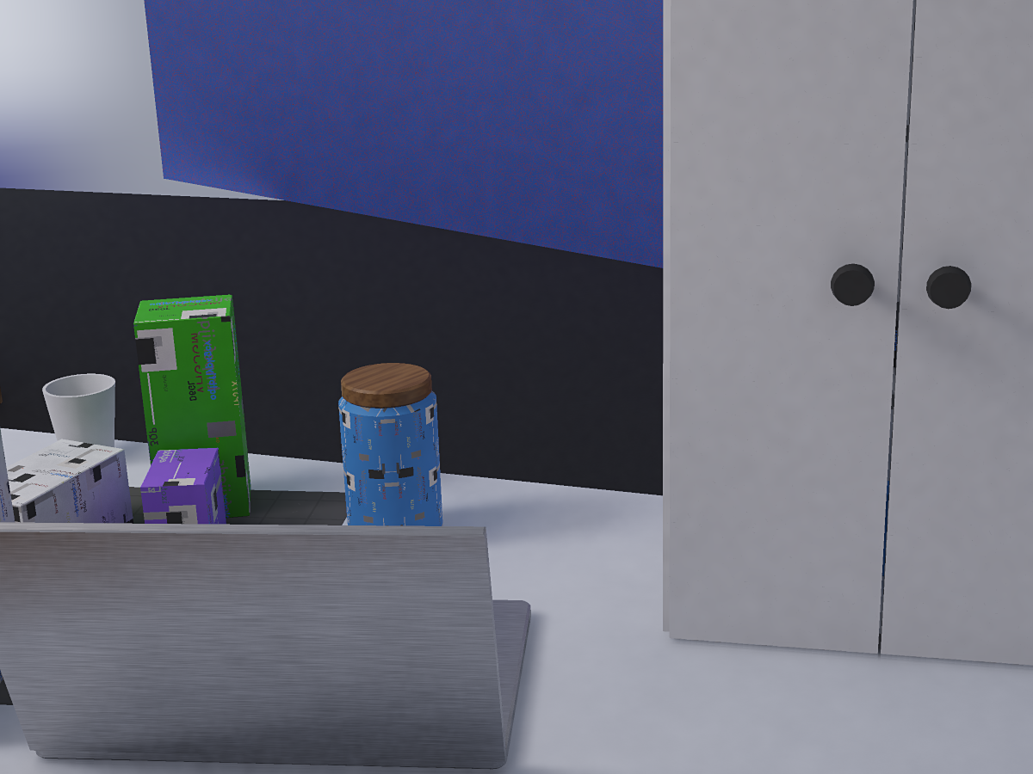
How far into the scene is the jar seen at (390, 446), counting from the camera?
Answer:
48.6 inches
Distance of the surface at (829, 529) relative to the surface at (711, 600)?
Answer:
4.0 inches
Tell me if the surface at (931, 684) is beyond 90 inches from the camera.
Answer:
No
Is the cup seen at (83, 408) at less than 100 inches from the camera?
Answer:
Yes
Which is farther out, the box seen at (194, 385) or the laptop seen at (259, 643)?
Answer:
The box
